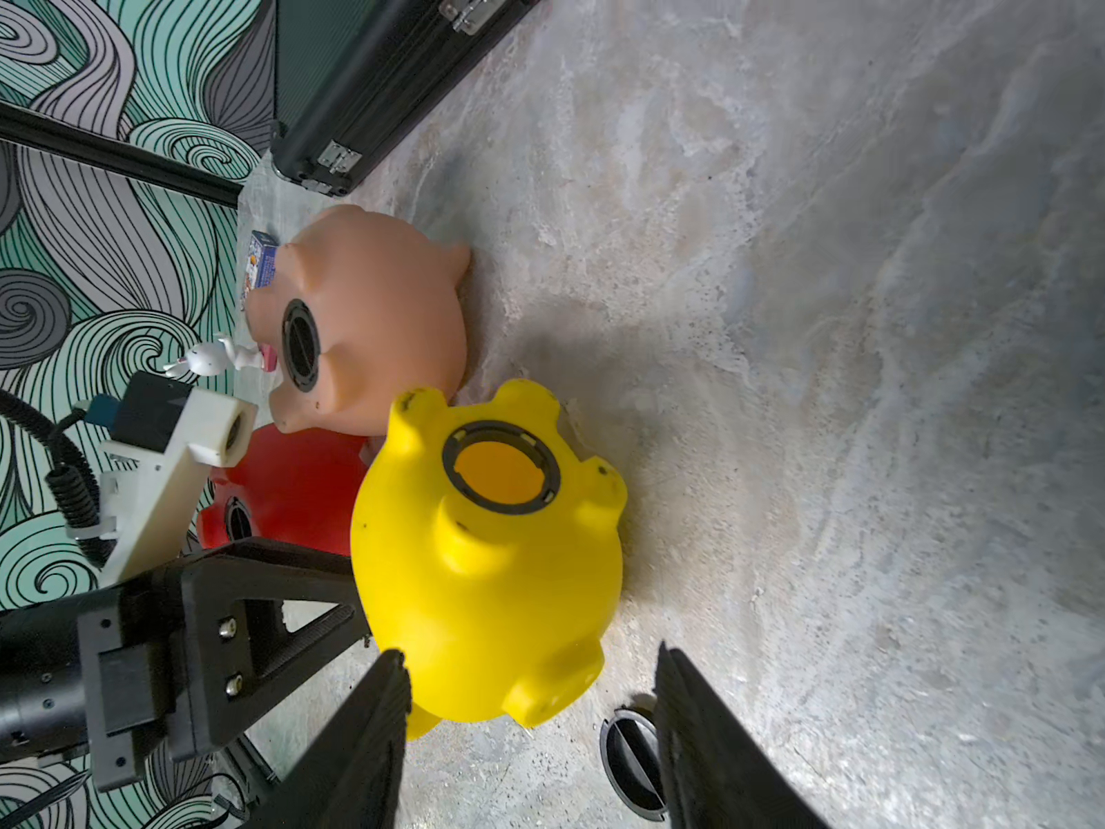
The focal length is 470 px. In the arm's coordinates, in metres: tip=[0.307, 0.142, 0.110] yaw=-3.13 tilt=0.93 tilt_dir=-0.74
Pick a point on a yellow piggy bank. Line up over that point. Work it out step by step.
Yellow piggy bank: pixel (487, 554)
Going straight down, the gripper lands at: (727, 584)
Gap right in the image ≈ -0.038 m
Gap up in the image ≈ 0.015 m
Image right, in the arm's axes = (cos(yaw), sin(yaw)) = (cos(-3.13), sin(-3.13)) = (-1.000, -0.012)
Image up, in the arm's axes = (-sin(yaw), cos(yaw)) = (0.012, -1.000)
Move = gap right · image right + gap up · image up = -0.038 · (-1.000, -0.012) + 0.015 · (0.012, -1.000) = (0.038, -0.015) m
New position = tip + move = (0.307, 0.142) + (0.038, -0.015) = (0.345, 0.127) m
Distance to move = √(0.038² + (-0.015)²) = 0.041 m
Lined up before moving (within 0.02 m)? 0.041 ≥ 0.02, so no
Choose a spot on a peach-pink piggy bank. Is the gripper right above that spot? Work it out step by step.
Peach-pink piggy bank: pixel (358, 312)
Going straight down, the gripper lands at: (727, 584)
Gap right in the image ≈ -0.133 m
Gap up in the image ≈ 0.106 m
Image right, in the arm's axes = (cos(yaw), sin(yaw)) = (cos(-3.13), sin(-3.13)) = (-1.000, -0.012)
Image up, in the arm's axes = (-sin(yaw), cos(yaw)) = (0.012, -1.000)
Move = gap right · image right + gap up · image up = -0.133 · (-1.000, -0.012) + 0.106 · (0.012, -1.000) = (0.134, -0.104) m
New position = tip + move = (0.307, 0.142) + (0.134, -0.104) = (0.441, 0.038) m
Distance to move = √(0.134² + (-0.104)²) = 0.170 m
Lined up (within 0.02 m)? 0.170 ≥ 0.02, so no
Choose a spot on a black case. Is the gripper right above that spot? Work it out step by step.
Black case: pixel (371, 59)
Going straight down, the gripper lands at: (727, 584)
Gap right in the image ≈ -0.178 m
Gap up in the image ≈ 0.269 m
Image right, in the arm's axes = (cos(yaw), sin(yaw)) = (cos(-3.13), sin(-3.13)) = (-1.000, -0.012)
Image up, in the arm's axes = (-sin(yaw), cos(yaw)) = (0.012, -1.000)
Move = gap right · image right + gap up · image up = -0.178 · (-1.000, -0.012) + 0.269 · (0.012, -1.000) = (0.181, -0.267) m
New position = tip + move = (0.307, 0.142) + (0.181, -0.267) = (0.488, -0.125) m
Distance to move = √(0.181² + (-0.267)²) = 0.323 m
Lined up (within 0.02 m)? 0.323 ≥ 0.02, so no
